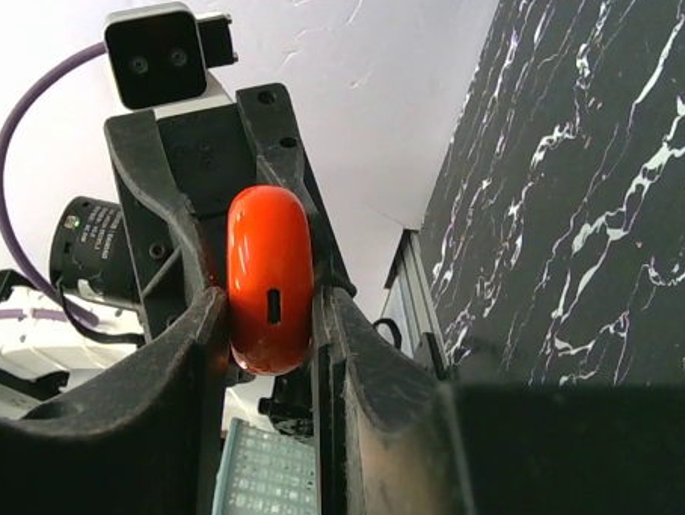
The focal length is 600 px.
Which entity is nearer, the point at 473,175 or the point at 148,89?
the point at 148,89

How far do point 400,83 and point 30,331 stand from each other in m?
0.475

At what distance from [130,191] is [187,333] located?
0.465 ft

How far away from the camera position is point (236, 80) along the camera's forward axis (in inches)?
27.26

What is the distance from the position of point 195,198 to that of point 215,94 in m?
0.064

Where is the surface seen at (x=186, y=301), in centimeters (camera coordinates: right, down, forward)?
(-6.0, 1.7, 22.5)

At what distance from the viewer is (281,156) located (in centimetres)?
22.6

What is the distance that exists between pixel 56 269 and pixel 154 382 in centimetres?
25.5

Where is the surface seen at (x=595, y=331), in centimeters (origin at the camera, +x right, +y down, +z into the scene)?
(13.6, 4.0, 33.0)

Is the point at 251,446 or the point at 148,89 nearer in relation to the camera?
the point at 148,89

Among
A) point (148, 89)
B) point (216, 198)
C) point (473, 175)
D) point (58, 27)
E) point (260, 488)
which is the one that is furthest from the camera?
point (260, 488)

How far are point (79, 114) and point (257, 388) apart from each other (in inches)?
17.34

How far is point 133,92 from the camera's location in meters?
0.264

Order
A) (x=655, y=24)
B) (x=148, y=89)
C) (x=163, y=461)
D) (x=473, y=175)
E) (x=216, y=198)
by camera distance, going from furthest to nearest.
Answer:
(x=473, y=175), (x=655, y=24), (x=148, y=89), (x=216, y=198), (x=163, y=461)

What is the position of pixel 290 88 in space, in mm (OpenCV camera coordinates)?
(-62, -201, 697)

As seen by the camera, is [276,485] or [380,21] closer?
[380,21]

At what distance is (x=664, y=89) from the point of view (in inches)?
12.29

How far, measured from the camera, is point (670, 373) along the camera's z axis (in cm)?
26.6

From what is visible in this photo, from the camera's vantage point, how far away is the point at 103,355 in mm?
428

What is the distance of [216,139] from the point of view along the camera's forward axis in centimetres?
25.2

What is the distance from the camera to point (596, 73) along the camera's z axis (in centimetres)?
38.7

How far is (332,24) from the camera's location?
66.2cm

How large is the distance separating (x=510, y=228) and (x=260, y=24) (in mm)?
381
